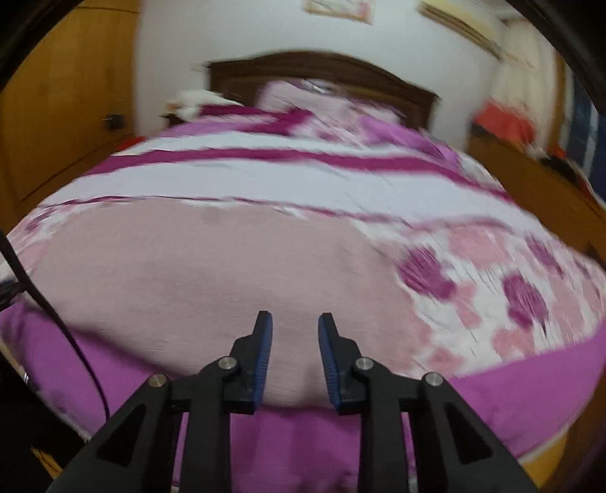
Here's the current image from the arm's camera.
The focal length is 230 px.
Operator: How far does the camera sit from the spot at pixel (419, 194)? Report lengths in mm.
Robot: It's 422 millimetres away.
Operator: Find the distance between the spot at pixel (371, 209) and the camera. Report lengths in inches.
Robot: Somewhere near 14.9 inches.
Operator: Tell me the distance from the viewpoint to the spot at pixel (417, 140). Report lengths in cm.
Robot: Somewhere near 67.8 centimetres.
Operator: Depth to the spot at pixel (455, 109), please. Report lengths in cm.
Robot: I'd estimate 146.6 centimetres.
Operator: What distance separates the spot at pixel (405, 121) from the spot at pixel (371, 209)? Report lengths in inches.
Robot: They're about 71.0 inches apart.
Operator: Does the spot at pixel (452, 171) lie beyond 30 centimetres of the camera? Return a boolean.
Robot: true
